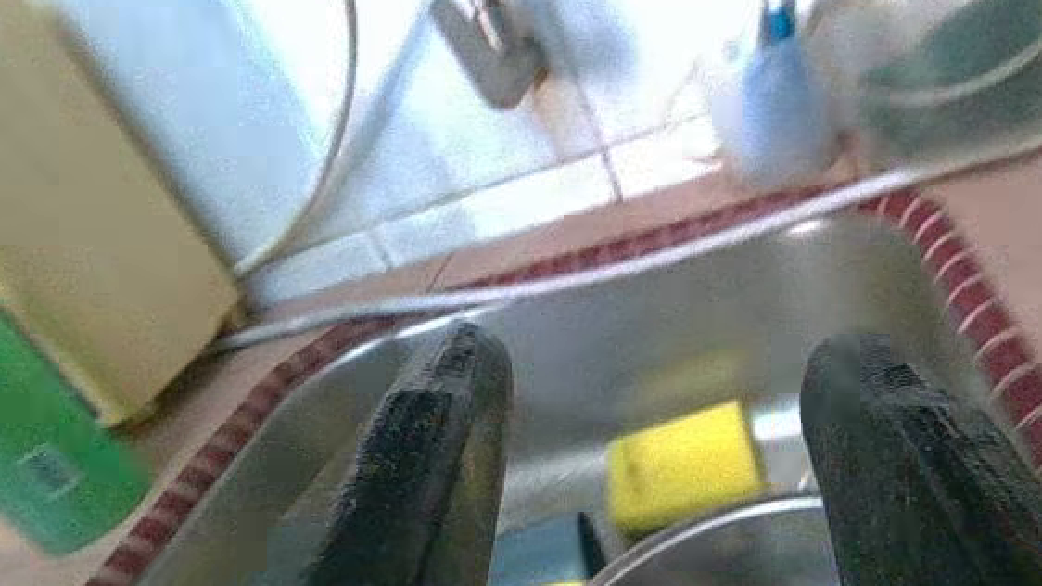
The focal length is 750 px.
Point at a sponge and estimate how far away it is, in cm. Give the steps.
Location: (690, 464)
Edges: (611, 492), (752, 446)
Size in the image = sqrt((752 - 611)^2 + (492 - 446)^2) = 148 px
Physical size ≈ 9.2 cm
Depth = focal length * physical size / size in the image = 750 * 9.2 / 148 = 46.6 cm
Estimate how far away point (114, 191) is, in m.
0.49
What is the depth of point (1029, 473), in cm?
6.7
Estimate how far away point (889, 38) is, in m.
0.34
